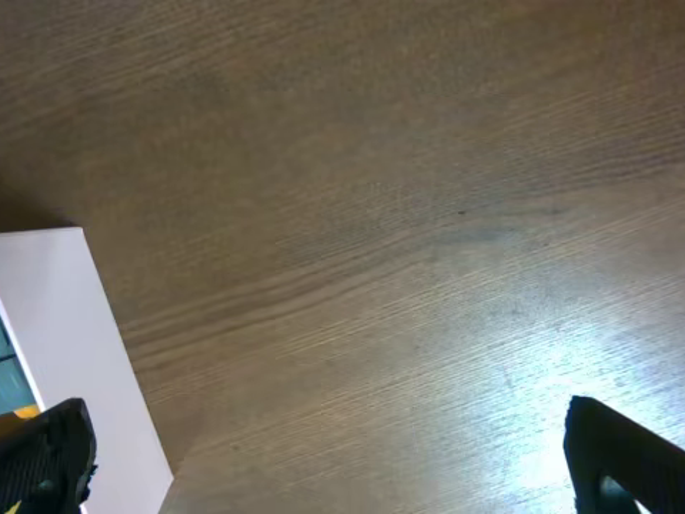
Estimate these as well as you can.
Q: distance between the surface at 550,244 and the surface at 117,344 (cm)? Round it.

about 30 cm

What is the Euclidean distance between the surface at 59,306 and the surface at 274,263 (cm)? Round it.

about 13 cm

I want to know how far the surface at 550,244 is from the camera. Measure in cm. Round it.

about 33 cm

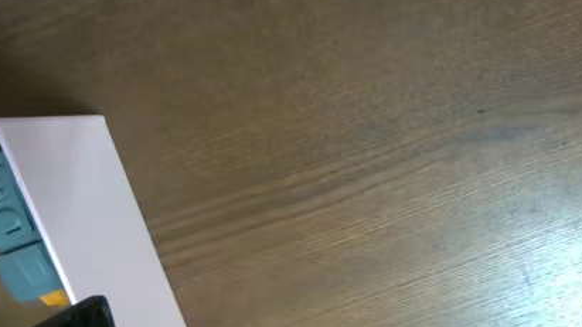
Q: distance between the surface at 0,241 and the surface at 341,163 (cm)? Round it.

about 20 cm

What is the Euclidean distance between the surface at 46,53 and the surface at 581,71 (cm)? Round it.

about 36 cm

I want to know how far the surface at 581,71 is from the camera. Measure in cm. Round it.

about 30 cm

